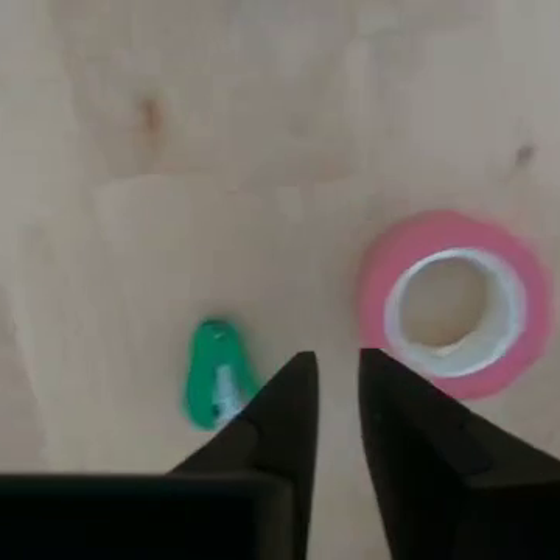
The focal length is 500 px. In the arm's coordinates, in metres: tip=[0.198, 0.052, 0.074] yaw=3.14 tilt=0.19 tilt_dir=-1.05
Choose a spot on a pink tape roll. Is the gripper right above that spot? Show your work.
Pink tape roll: pixel (479, 364)
Spot straight below the gripper: (336, 292)
Gap right in the picture ≈ 0.051 m
Gap up in the picture ≈ -0.023 m
Picture right, in the arm's axes = (cos(yaw), sin(yaw)) = (cos(3.14), sin(3.14)) = (-1.000, 0.002)
Picture up, in the arm's axes = (-sin(yaw), cos(yaw)) = (-0.002, -1.000)
Move = gap right * picture right + gap up * picture up = 0.051 * (-1.000, 0.002) + (-0.023) * (-0.002, -1.000) = (-0.051, 0.023) m
Goal = tip + move = (0.198, 0.052) + (-0.051, 0.023) = (0.147, 0.075) m
Distance to move = sqrt((-0.051)^2 + 0.023^2) = 0.056 m
Lined up (within 0.02 m)? 0.056 >= 0.02, so no
